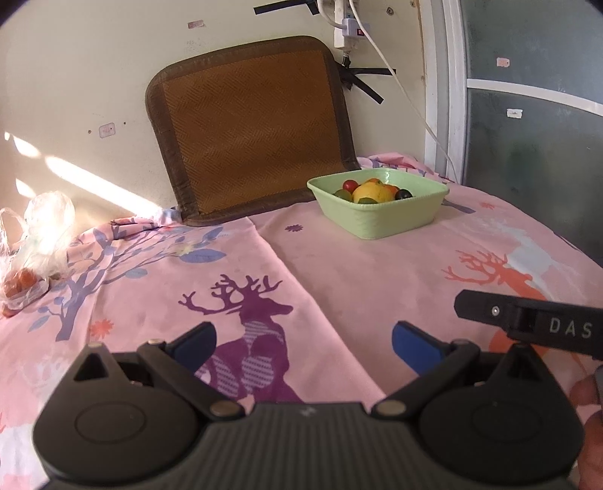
Q: Which has the larger distance to the camera, the surface at (110, 130) or the surface at (289, 283)?
A: the surface at (110, 130)
Q: What's the camera's distance to the surface at (323, 170) in cm?
A: 58.5 cm
Q: What distance is the surface at (421, 49) from the camera at in cm?
A: 54.7 cm
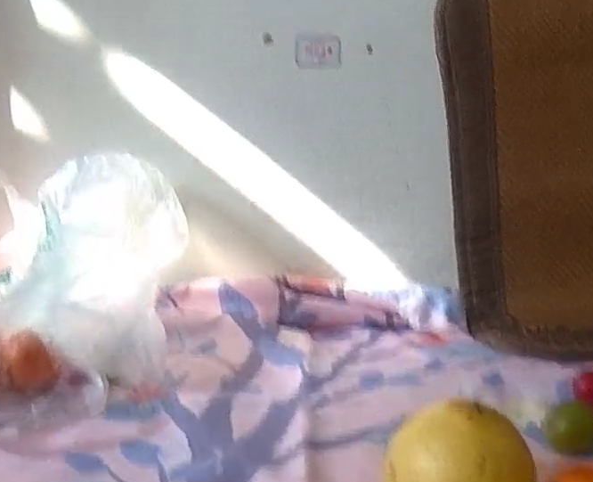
Q: Which has the larger distance to the camera, the surface at (231, 425) or the surface at (587, 233)?
A: the surface at (587, 233)
Q: What's the camera's distance to the surface at (203, 28) in cm?
A: 50.6 cm
Q: What distance is the surface at (147, 257) from the camera at in cm?
A: 46.9 cm
